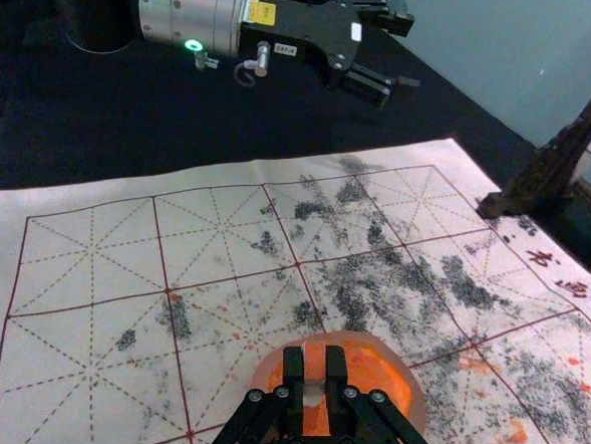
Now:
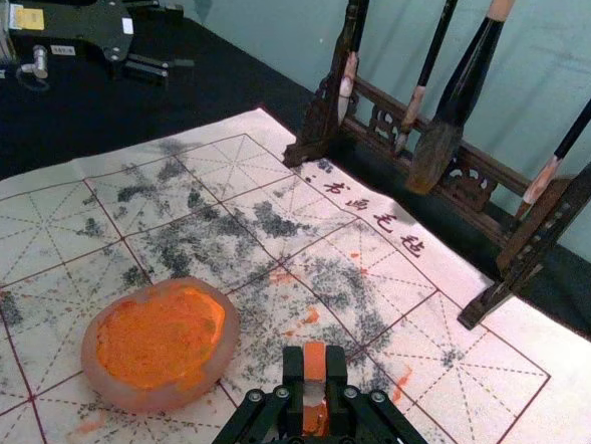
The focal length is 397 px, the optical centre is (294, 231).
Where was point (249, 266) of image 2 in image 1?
[435, 337]
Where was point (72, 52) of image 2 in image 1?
[293, 53]
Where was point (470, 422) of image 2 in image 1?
out of view
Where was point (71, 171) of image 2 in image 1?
[252, 172]
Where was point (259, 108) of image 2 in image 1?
[450, 139]
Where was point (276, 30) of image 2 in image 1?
[482, 52]
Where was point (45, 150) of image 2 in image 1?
[229, 144]
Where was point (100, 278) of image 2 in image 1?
[270, 307]
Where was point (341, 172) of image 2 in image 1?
[548, 238]
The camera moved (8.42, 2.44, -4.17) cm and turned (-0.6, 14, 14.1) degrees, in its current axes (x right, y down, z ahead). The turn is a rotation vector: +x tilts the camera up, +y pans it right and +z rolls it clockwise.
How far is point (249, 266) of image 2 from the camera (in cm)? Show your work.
In image 1: (435, 337)
Lens distortion: small
Corrected for the turn = (435, 337) rotated by (0.6, -14, -14.1) degrees = (353, 303)
Shift in x = 353 - 249 = 104 px
Pixels from centre = 353 - 294 = 59 px
Depth = (focal length * move right - pixels from centre * move ahead) / shift = (397 * 8.42 - 59 * (-4.17)) / 104 = (3342.74 - (-246.03)) / 104 = 3588.77 / 104 = 34.5 cm
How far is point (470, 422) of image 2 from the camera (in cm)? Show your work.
In image 1: out of view, so can't triangulate
Depth by eye ≈ 26.1 cm
